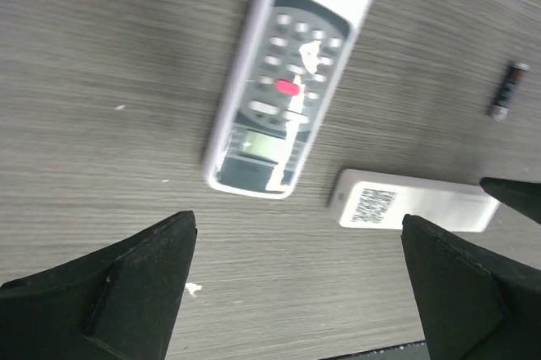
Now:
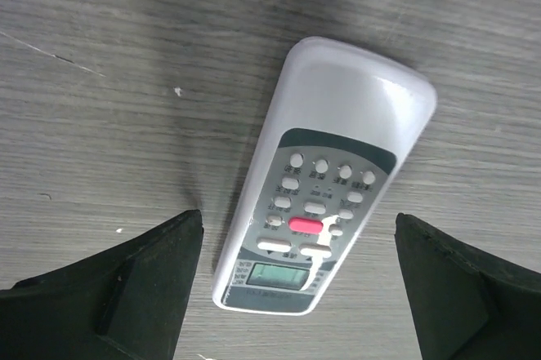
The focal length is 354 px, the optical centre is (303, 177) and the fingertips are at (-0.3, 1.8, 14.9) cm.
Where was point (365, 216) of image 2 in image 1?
[332, 83]
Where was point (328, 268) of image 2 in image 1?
[304, 139]
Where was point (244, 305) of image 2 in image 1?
[235, 183]
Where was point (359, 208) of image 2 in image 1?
[328, 73]
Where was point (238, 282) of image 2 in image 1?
[231, 151]
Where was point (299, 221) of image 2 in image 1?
[284, 83]
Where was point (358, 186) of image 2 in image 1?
[327, 51]
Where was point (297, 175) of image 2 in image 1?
[283, 35]
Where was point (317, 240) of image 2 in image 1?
[297, 105]
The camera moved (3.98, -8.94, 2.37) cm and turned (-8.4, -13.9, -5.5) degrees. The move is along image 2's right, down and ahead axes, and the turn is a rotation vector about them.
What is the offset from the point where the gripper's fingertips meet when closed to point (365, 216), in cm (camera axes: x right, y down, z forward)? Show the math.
In image 1: (332, 83)
Lens distortion: small
Without the rotation = (332, 83) rotated by (8.4, 13.9, 5.5) degrees = (439, 25)
Shift in y = 25 − 216 = -191 px
Pixels from centre = 25 − 177 = -152 px
Depth = (focal length × move down − pixels from centre × move ahead) ÷ shift = (354 × (-8.94) − (-152) × 2.37) ÷ (-191) = (-3164.76 − (-360.24)) ÷ (-191) = -2804.52 ÷ (-191) = 14.7 cm
Right of the camera = (x − centre x) × depth ÷ focal length = (365 − 303) × 14.7 ÷ 354 = 2.6 cm
Down from the camera = (y − centre y) × depth ÷ focal length = (216 − 177) × 14.7 ÷ 354 = 1.6 cm
Offset = (right, down, depth) − fingertips = (2.6, 1.6, 14.7) − (-0.3, 1.8, 14.9) = (2.9, -0.2, -0.2) cm
Between the fingers? maybe
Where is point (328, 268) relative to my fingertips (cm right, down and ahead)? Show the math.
In image 1: (304, 139)
Lens distortion: small
Without the rotation = (304, 139) rotated by (8.4, 13.9, 5.5) degrees = (399, 88)
Shift in y = 88 − 268 = -180 px
Pixels from centre = 88 − 177 = -89 px
Depth = (focal length × move down − pixels from centre × move ahead) ÷ shift = (354 × (-8.94) − (-89) × 2.37) ÷ (-180) = (-3164.76 − (-210.93)) ÷ (-180) = -2953.83 ÷ (-180) = 16.4 cm
Right of the camera = (x − centre x) × depth ÷ focal length = (328 − 303) × 16.4 ÷ 354 = 1.2 cm
Down from the camera = (y − centre y) × depth ÷ focal length = (268 − 177) × 16.4 ÷ 354 = 4.2 cm
Offset = (right, down, depth) − fingertips = (1.2, 4.2, 16.4) − (-0.3, 1.8, 14.9) = (1.5, 2.4, 1.5) cm
Between the fingers? no
